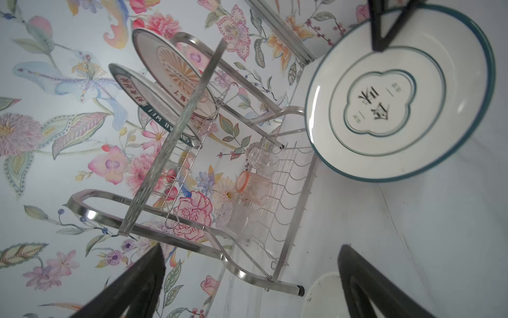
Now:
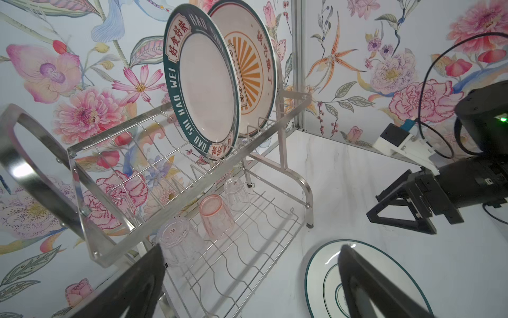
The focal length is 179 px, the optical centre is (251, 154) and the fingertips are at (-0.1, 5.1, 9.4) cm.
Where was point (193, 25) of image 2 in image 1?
[125, 74]
